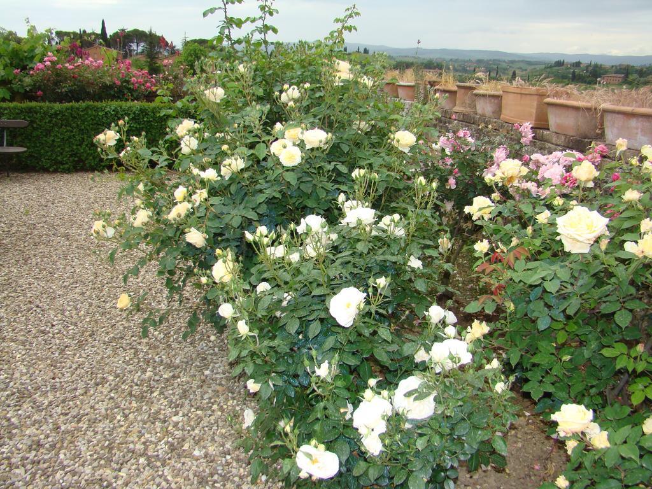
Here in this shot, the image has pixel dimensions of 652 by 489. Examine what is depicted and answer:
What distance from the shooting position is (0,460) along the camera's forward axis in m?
2.02

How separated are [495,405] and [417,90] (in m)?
5.28

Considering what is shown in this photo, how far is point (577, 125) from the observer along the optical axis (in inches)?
134

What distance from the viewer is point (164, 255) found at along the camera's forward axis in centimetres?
222

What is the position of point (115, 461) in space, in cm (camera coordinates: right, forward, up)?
(-88, 200, -91)

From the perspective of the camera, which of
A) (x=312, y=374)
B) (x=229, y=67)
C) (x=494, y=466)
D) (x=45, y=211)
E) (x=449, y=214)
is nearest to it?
(x=312, y=374)

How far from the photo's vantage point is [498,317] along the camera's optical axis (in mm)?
2902

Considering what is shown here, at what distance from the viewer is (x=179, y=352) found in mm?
2785

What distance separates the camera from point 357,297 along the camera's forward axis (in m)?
1.24

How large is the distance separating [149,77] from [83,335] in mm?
7232

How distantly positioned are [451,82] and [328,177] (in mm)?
4519

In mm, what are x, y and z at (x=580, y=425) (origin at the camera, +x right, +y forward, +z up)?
(601, 1135, -428)

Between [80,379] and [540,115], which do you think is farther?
[540,115]

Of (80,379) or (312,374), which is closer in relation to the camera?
(312,374)

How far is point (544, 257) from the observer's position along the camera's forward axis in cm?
168

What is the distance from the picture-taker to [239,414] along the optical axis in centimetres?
227

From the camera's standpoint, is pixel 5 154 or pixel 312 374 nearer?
pixel 312 374

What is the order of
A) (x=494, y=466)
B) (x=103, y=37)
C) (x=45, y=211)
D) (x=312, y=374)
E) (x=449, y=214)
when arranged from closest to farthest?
1. (x=312, y=374)
2. (x=494, y=466)
3. (x=449, y=214)
4. (x=45, y=211)
5. (x=103, y=37)

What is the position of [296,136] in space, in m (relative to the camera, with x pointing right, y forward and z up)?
(-0.12, 1.97, 0.44)

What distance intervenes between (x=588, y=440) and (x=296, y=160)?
4.22ft

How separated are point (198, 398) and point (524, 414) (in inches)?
62.1

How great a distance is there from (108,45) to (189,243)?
63.7 ft

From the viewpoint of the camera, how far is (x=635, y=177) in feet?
5.82
